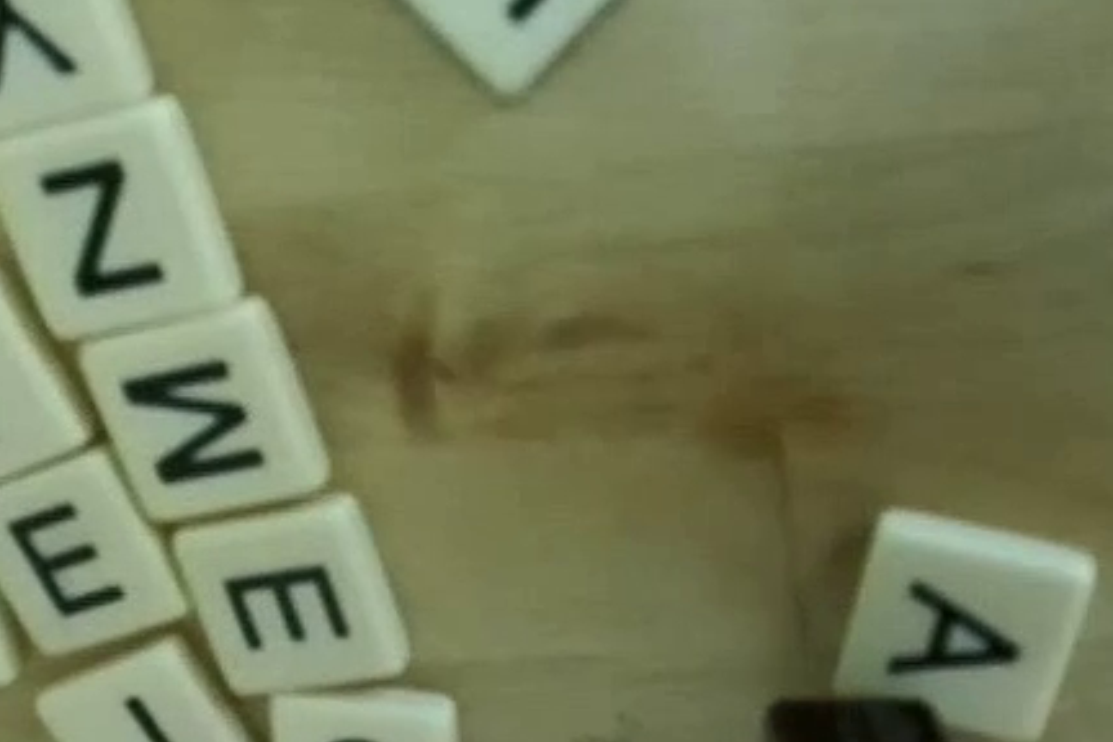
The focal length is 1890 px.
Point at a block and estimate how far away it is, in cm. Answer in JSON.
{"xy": [970, 624], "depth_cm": 16.9}
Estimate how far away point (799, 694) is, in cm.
17.8
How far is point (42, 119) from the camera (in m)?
0.162
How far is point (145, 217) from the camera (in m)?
0.164
